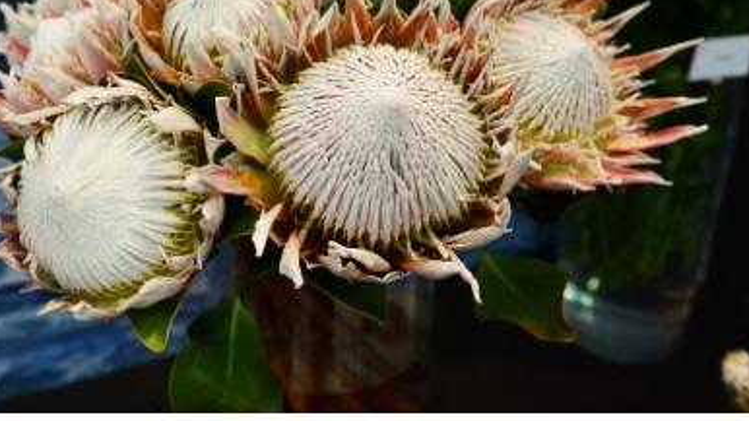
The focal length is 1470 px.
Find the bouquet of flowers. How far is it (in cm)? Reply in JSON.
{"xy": [309, 94], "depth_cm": 86.0}
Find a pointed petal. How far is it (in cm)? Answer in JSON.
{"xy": [654, 138], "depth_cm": 94.0}
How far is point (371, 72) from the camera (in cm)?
85.8
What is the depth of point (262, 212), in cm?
83.7
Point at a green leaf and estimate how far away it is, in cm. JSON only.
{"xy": [224, 365], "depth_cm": 91.6}
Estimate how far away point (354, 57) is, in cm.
87.1
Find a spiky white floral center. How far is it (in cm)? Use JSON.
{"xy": [377, 144], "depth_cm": 83.6}
